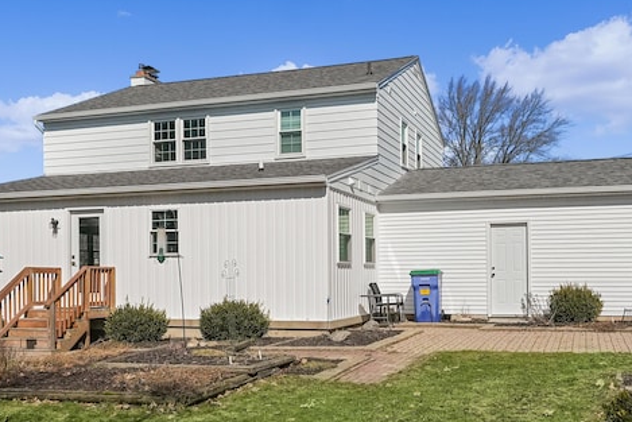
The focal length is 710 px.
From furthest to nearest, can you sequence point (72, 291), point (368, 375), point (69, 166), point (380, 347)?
point (69, 166) → point (72, 291) → point (380, 347) → point (368, 375)

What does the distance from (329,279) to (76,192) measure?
6.43m

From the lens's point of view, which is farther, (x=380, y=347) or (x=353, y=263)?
(x=353, y=263)

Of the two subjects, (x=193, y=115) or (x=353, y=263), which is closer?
(x=353, y=263)

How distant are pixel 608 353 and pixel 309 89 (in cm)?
1038

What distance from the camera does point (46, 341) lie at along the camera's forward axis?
44.3 ft

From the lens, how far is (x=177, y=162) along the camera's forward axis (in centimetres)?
1963

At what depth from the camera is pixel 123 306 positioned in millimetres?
14933

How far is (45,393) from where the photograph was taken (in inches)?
328

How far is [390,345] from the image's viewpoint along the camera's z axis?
40.9 ft

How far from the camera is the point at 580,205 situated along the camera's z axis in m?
16.5

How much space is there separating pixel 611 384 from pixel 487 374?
65.6 inches

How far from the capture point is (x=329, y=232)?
1451cm

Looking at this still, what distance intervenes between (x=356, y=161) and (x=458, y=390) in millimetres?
9766

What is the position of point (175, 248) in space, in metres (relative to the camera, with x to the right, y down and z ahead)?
(-3.12, 0.84, 15.87)

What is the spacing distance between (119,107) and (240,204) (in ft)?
23.2

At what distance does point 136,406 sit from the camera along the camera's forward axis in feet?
25.4

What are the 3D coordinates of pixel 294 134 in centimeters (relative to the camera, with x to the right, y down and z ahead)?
(-57, -203, 1878)

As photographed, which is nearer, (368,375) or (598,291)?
(368,375)

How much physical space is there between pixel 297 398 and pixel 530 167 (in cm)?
1309

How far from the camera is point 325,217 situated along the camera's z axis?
14460mm

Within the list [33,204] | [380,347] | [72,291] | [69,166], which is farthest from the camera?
[69,166]

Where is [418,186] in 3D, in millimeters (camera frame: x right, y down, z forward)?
(2664, -631, 18379)
